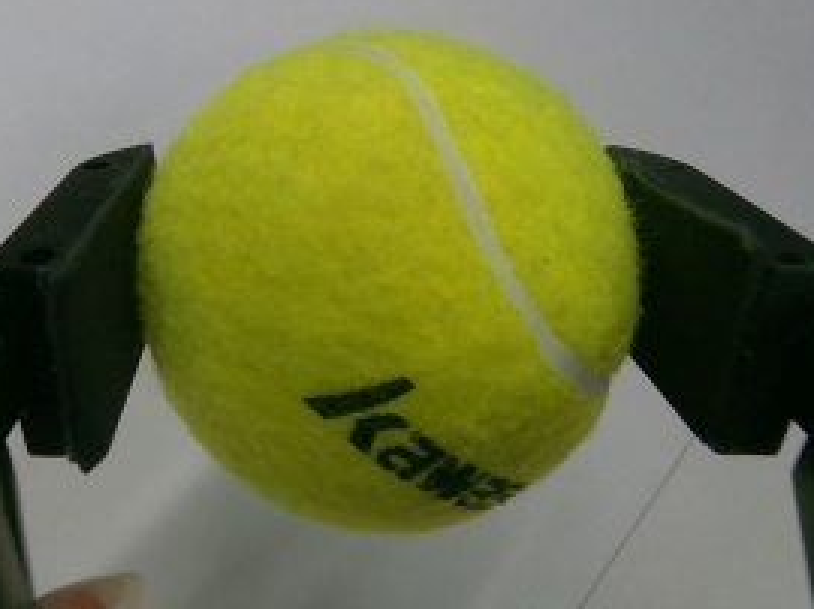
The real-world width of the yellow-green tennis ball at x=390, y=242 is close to 6.7 centimetres.
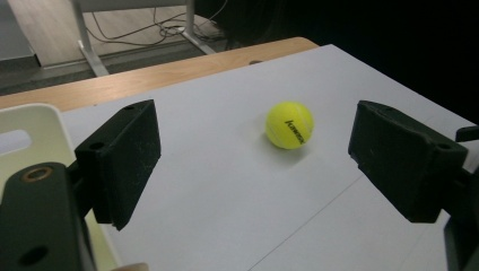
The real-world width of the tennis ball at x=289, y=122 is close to 6.2 centimetres.
